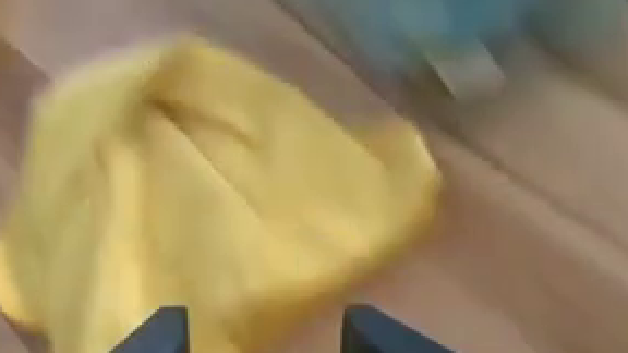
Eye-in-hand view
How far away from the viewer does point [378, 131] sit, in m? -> around 0.288 metres
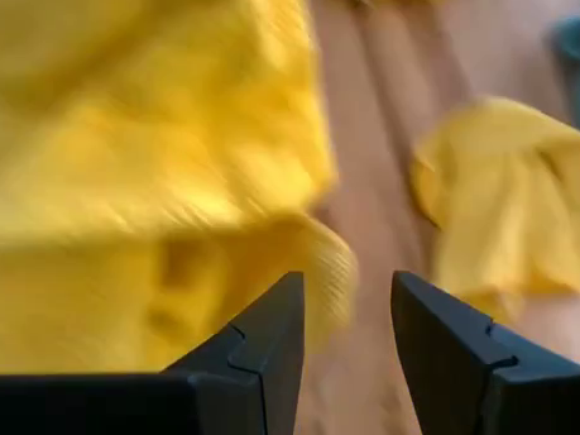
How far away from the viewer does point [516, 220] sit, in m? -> around 0.252 metres
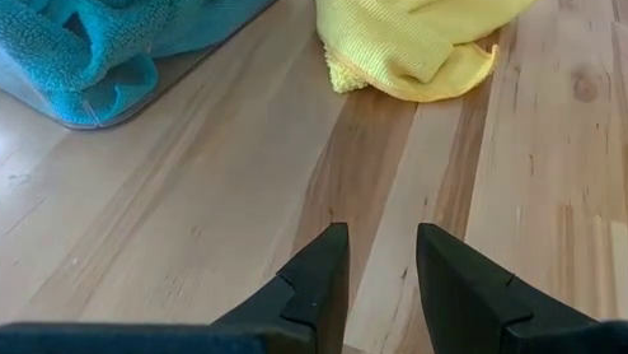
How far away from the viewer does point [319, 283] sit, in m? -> around 0.071 metres
